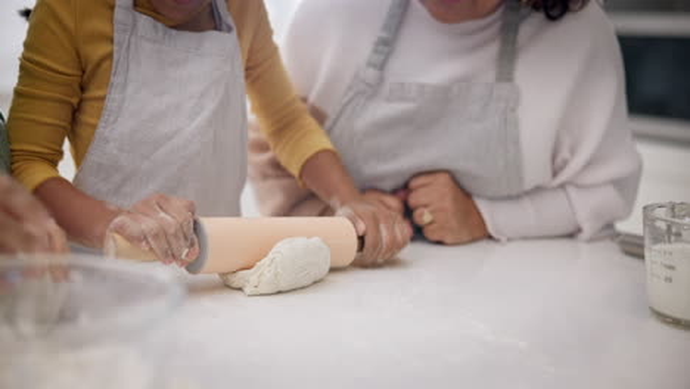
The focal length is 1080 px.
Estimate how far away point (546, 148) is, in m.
1.886
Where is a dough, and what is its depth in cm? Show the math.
Pixel: (283, 267)
Endpoints: (229, 286), (329, 251)
Apparent size = sqrt((329 - 229)^2 + (286 - 251)^2) = 106 px
Physical size ≈ 14.4 cm
Distance = focal length * physical size / apparent size = 1080 * 14.4 / 106 = 146.7 cm
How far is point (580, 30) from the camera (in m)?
1.880
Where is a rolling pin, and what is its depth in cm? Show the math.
Pixel: (252, 242)
Endpoints: (111, 251), (356, 233)
Apparent size = sqrt((356 - 111)^2 + (251 - 233)^2) = 246 px
Physical size ≈ 33.5 cm
Distance = focal length * physical size / apparent size = 1080 * 33.5 / 246 = 147.1 cm
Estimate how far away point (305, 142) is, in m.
1.839
